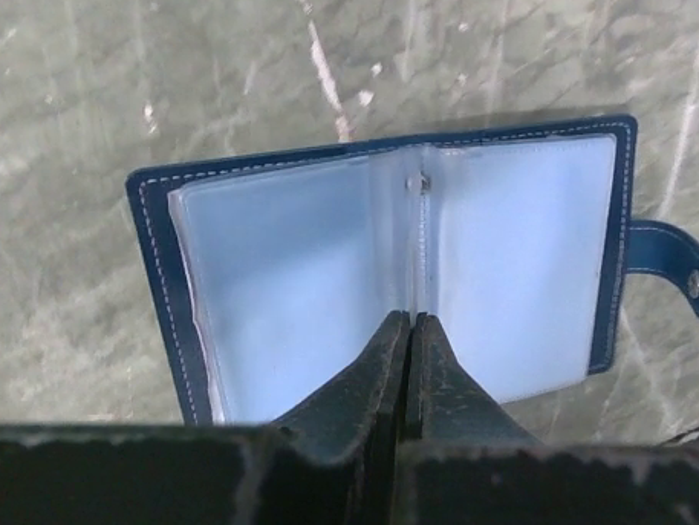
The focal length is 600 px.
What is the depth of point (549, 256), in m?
0.208
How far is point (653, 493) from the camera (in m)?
0.033
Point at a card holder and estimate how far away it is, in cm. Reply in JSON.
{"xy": [280, 256], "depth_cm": 17.8}
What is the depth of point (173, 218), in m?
0.167
